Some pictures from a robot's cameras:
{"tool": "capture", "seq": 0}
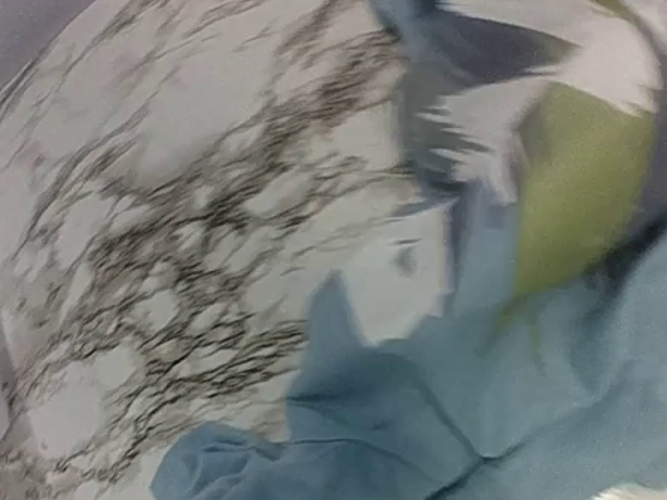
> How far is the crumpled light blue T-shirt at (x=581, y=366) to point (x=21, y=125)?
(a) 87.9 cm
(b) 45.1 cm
(b) 45.1 cm
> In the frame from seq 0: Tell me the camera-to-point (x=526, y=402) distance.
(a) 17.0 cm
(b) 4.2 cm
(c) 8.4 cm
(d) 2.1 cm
(a) 17.0 cm
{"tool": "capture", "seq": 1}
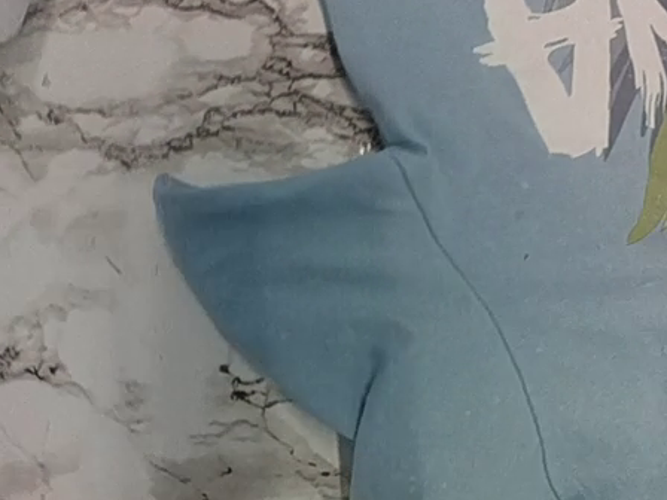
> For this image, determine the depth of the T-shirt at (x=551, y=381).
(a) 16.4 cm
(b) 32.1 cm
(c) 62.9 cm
(a) 16.4 cm
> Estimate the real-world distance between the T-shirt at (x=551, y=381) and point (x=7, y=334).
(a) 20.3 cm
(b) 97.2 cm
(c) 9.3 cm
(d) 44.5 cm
(a) 20.3 cm
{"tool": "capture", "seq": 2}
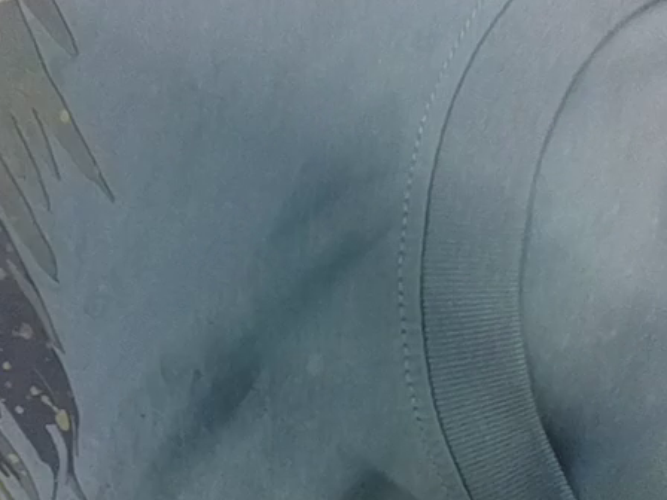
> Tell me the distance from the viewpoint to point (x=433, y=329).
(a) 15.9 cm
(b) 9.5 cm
(b) 9.5 cm
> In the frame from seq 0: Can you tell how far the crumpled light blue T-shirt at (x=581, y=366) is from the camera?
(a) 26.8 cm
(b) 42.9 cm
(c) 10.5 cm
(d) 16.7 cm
(d) 16.7 cm
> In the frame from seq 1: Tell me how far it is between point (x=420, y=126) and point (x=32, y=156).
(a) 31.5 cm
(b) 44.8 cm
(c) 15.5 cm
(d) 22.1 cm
(c) 15.5 cm
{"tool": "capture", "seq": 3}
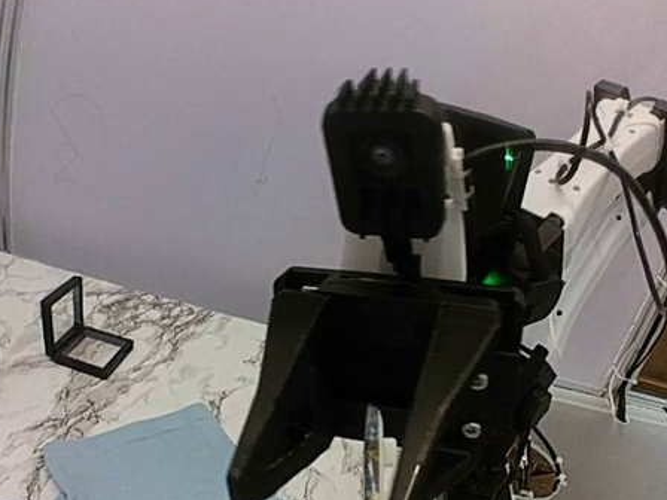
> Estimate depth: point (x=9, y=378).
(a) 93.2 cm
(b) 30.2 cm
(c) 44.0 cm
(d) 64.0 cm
(c) 44.0 cm
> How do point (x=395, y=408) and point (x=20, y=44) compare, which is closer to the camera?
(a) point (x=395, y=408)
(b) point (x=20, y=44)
(a) point (x=395, y=408)
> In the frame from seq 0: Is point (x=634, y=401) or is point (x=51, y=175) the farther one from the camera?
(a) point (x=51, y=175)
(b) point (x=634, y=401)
(a) point (x=51, y=175)
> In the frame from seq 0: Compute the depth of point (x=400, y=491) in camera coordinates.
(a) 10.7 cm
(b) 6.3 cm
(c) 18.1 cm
(c) 18.1 cm
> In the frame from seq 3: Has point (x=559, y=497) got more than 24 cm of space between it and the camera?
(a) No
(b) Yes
(b) Yes
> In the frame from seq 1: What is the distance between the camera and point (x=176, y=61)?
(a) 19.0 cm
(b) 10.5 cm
(a) 19.0 cm
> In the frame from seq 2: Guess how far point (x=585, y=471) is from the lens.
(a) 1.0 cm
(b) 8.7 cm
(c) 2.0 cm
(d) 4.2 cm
(b) 8.7 cm
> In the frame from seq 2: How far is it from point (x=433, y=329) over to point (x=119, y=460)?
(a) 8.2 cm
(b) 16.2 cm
(a) 8.2 cm
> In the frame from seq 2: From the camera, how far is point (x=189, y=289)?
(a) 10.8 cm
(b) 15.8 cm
(a) 10.8 cm
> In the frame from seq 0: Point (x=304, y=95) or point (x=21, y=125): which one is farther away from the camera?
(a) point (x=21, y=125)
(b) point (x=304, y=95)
(a) point (x=21, y=125)
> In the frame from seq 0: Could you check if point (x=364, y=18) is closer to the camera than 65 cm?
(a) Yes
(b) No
(a) Yes
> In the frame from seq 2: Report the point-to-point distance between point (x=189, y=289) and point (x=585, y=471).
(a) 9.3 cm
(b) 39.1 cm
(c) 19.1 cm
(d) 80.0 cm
(a) 9.3 cm
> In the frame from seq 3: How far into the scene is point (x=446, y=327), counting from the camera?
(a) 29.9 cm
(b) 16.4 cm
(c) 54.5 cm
(b) 16.4 cm
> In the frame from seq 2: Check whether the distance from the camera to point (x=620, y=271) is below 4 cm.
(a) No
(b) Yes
(a) No
